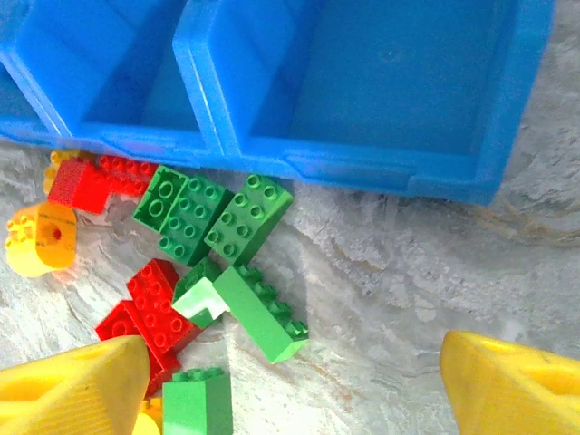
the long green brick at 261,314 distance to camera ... 213 mm
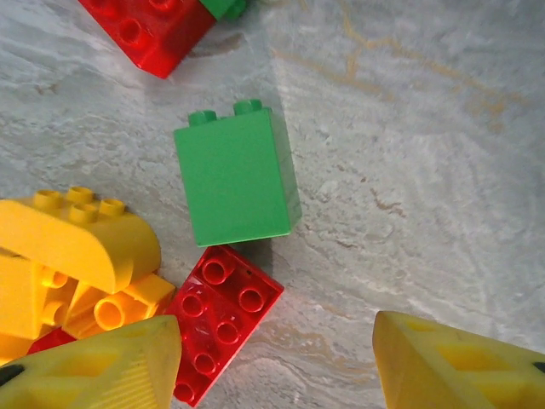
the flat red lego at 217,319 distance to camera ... 123 mm
